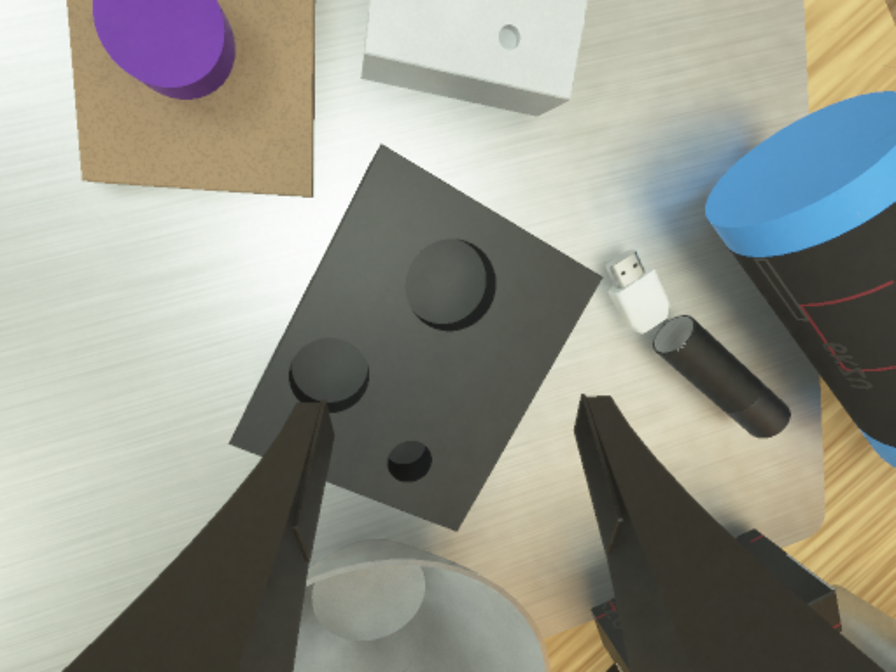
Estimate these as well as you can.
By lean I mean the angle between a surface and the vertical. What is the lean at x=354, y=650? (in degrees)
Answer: 32 degrees.
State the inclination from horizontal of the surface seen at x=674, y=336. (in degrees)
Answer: 89 degrees.
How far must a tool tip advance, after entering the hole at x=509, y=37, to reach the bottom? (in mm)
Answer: 4 millimetres.
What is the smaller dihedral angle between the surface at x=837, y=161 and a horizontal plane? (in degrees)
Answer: 90 degrees.
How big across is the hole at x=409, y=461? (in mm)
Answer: 14 millimetres.
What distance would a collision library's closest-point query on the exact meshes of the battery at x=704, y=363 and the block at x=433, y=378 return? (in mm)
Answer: 64 millimetres.
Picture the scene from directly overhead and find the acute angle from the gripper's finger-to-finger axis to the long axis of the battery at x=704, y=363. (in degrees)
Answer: 40 degrees.
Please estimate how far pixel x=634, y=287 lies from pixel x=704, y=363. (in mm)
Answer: 44 millimetres.
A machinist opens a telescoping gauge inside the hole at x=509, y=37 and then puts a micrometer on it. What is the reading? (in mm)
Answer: 7 millimetres.
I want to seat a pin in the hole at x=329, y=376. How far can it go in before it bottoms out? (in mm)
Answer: 10 millimetres.
